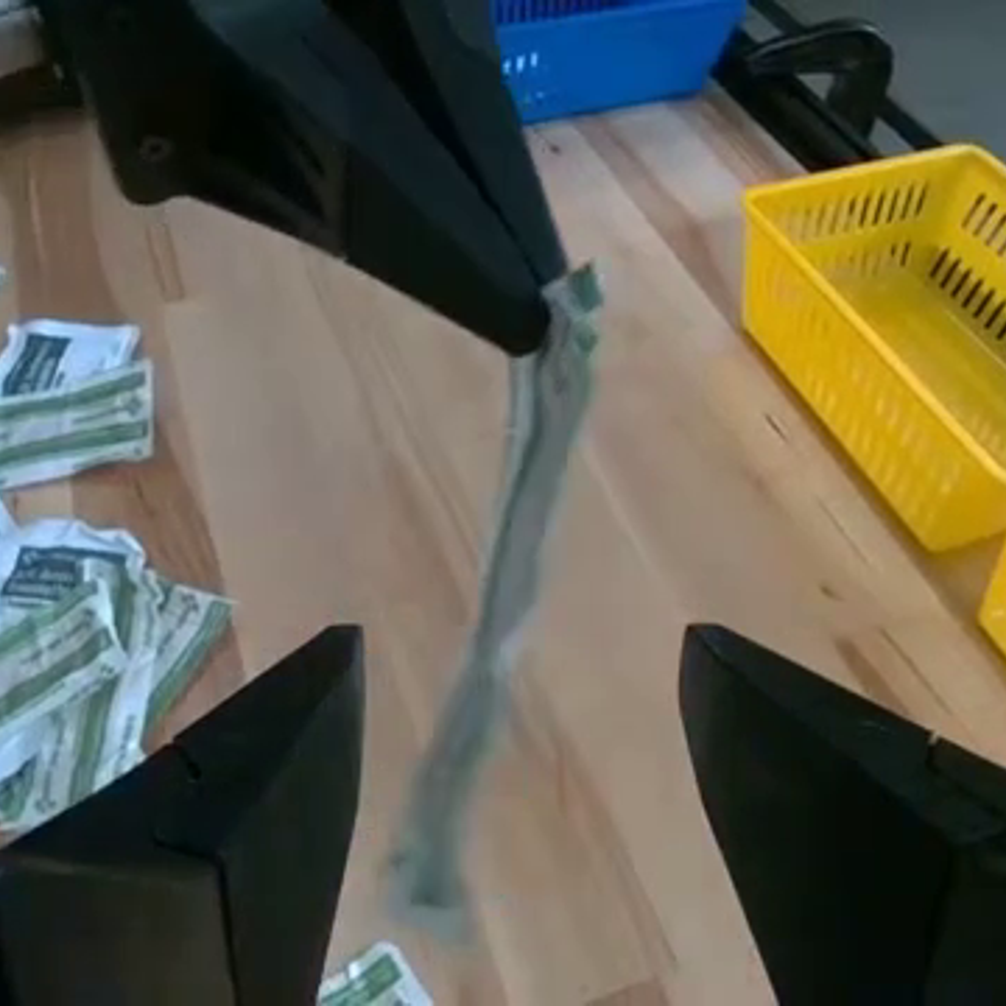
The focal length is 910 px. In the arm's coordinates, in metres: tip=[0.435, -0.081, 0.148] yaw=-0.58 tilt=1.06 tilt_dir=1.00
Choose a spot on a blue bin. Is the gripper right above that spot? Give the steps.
Blue bin: at (596, 54)
Where the gripper would land: (503, 978)
Error right in the picture ≈ 0.056 m
Error up in the picture ≈ 0.399 m
Picture right, in the arm's axes = (cos(yaw), sin(yaw)) = (cos(-0.58), sin(-0.58)) = (0.836, -0.548)
Picture up, in the arm's axes = (-sin(yaw), cos(yaw)) = (0.548, 0.836)
Move = error right × picture right + error up × picture up = 0.056 × (0.836, -0.548) + 0.399 × (0.548, 0.836) = (0.265, 0.303) m
Goal = tip + move = (0.435, -0.081) + (0.265, 0.303) = (0.700, 0.222) m
Length of the move = √(0.265² + 0.303²) = 0.403 m
Lined up (within 0.02 m)? 0.403 ≥ 0.02, so no
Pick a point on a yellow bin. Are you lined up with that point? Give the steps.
Yellow bin: at (987, 350)
Where the gripper would land: (503, 978)
Error right in the picture ≈ 0.202 m
Error up in the picture ≈ 0.228 m
Picture right, in the arm's axes = (cos(yaw), sin(yaw)) = (cos(-0.58), sin(-0.58)) = (0.836, -0.548)
Picture up, in the arm's axes = (-sin(yaw), cos(yaw)) = (0.548, 0.836)
Move = error right × picture right + error up × picture up = 0.202 × (0.836, -0.548) + 0.228 × (0.548, 0.836) = (0.294, 0.080) m
Goal = tip + move = (0.435, -0.081) + (0.294, 0.080) = (0.729, -0.001) m
Length of the move = √(0.294² + 0.080²) = 0.305 m
Lined up (within 0.02 m)? 0.305 ≥ 0.02, so no
